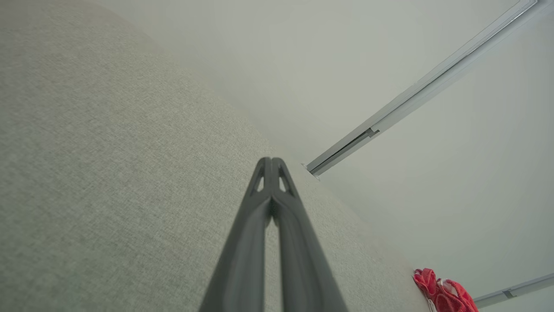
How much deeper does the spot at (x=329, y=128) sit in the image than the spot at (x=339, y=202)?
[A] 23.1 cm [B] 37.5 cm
A
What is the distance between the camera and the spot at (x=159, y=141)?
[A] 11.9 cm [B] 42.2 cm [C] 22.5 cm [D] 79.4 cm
C
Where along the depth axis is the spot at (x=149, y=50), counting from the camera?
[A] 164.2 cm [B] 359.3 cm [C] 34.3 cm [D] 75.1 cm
C
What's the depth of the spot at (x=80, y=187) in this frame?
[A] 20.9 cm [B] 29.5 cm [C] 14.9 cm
C
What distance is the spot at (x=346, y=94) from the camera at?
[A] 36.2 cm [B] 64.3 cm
B
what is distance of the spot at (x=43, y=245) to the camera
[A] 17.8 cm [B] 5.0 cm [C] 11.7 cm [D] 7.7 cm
C
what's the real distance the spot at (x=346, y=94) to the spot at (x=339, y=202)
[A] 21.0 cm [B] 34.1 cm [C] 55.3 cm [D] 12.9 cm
B
